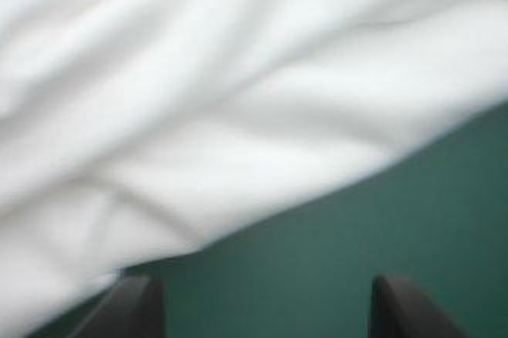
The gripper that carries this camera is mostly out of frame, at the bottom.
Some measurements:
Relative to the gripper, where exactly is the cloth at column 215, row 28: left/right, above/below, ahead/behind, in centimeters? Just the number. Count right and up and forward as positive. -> (-1.9, 0.6, 18.1)
